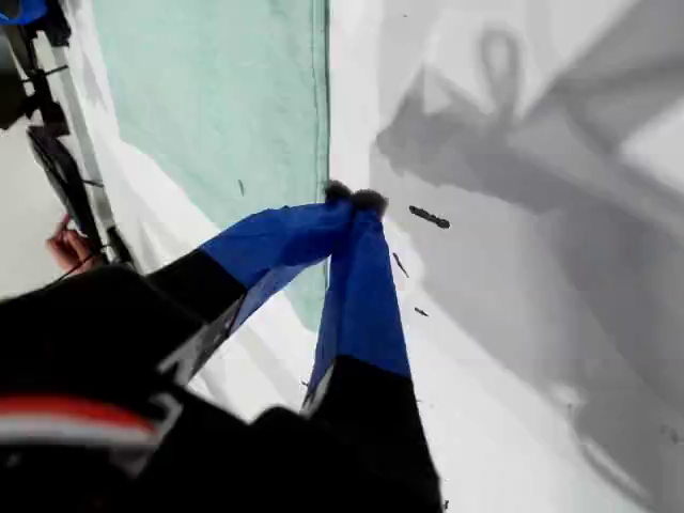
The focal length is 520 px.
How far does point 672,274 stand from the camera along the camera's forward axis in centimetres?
10.9

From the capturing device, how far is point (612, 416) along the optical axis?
135mm

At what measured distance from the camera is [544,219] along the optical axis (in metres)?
0.129

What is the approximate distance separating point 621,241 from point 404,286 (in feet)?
0.269

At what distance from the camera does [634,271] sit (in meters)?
0.115

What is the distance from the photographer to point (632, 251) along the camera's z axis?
11.4 cm

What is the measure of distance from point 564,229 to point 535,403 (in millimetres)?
59

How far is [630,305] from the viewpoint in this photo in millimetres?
119

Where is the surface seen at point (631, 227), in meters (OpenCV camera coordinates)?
(0.062, -0.006, 0.112)

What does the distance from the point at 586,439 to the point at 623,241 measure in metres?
0.063

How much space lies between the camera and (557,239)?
0.128m

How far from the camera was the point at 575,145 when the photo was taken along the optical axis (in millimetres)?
115

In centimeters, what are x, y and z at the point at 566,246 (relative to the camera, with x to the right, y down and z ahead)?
(5.5, -0.2, 12.6)

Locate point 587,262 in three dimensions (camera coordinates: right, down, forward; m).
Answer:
(0.058, 0.001, 0.124)

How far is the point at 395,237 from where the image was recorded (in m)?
0.179
